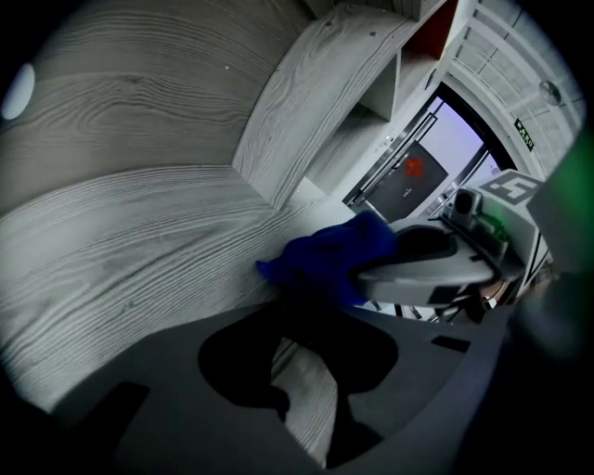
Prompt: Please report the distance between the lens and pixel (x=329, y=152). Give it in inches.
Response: 14 inches

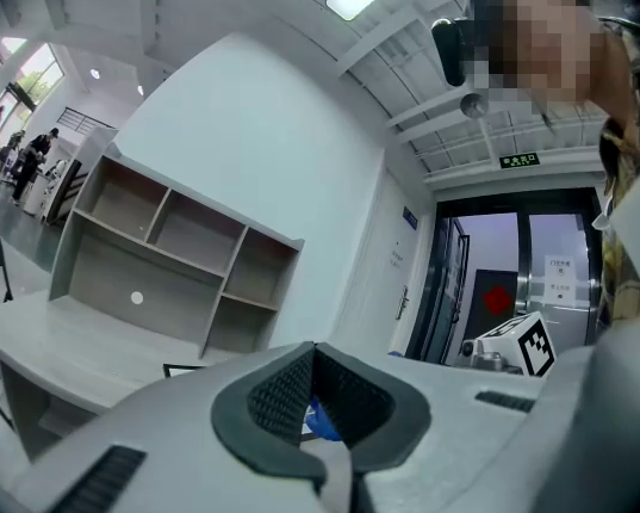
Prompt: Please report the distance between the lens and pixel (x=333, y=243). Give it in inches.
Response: 43 inches

